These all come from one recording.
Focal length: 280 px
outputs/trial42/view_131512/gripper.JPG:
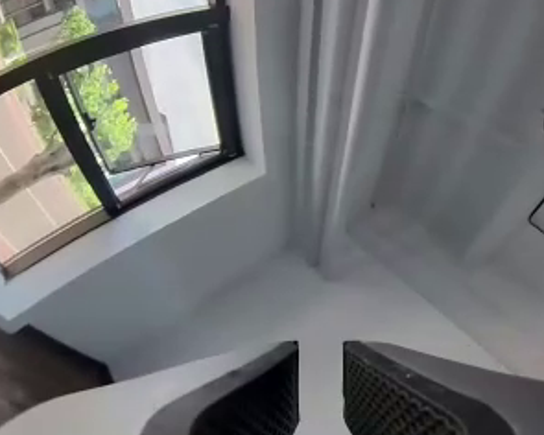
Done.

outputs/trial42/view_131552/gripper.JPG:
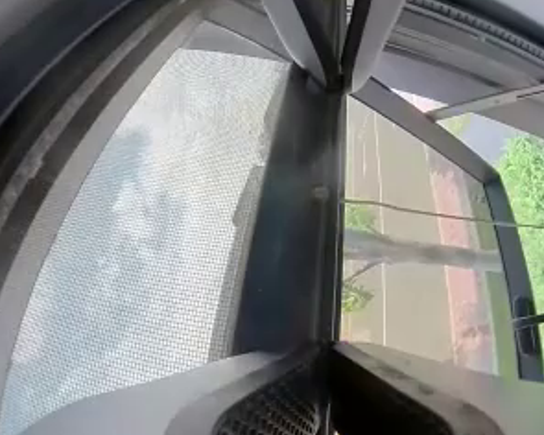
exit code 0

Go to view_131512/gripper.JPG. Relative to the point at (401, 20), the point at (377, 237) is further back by 1.25 metres.
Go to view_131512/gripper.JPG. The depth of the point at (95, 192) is 1.42 metres.
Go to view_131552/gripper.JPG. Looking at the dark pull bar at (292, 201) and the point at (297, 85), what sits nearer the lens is the dark pull bar at (292, 201).
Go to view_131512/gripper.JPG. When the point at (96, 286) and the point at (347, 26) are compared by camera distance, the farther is the point at (96, 286).
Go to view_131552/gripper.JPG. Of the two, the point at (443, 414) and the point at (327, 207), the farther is the point at (327, 207).
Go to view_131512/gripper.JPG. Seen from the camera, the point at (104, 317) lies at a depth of 1.61 metres.
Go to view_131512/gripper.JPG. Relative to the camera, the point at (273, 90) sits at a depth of 1.35 metres.
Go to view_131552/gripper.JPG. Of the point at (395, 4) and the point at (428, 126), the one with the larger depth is the point at (428, 126).
